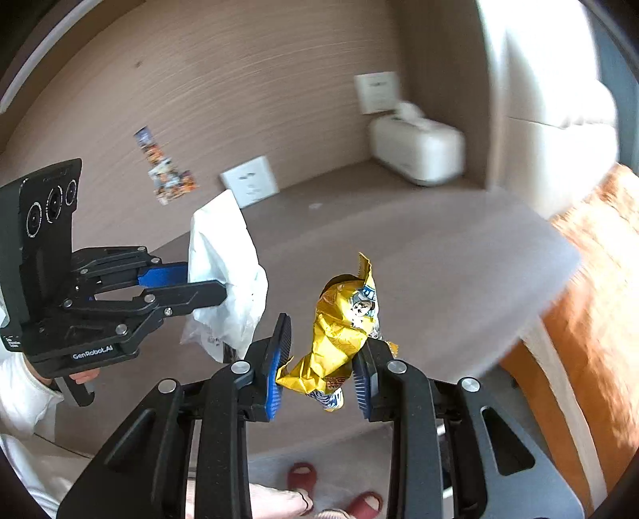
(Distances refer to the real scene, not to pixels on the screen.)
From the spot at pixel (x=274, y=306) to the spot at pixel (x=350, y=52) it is 0.45 metres.
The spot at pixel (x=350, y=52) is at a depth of 0.33 metres.
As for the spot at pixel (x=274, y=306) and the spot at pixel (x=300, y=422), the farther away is the spot at pixel (x=274, y=306).
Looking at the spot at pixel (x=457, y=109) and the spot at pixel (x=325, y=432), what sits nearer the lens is the spot at pixel (x=325, y=432).
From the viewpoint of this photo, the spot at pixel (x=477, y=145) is 0.31 metres away.
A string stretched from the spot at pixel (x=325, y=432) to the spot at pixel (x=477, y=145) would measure 0.44 metres.
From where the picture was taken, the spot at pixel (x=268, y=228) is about 0.39 metres away.
